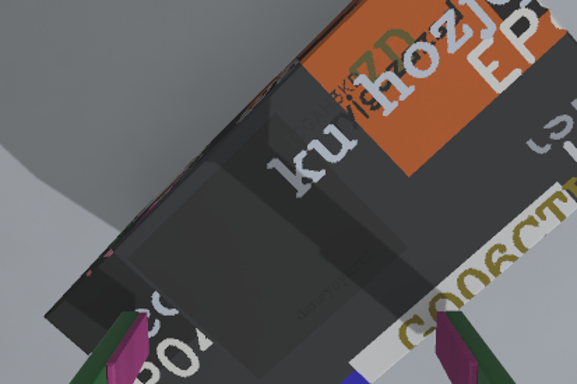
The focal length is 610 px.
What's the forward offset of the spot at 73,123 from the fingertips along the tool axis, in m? 0.100 m.
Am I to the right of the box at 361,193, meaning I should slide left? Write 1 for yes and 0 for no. 0
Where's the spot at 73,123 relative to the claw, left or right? Left.
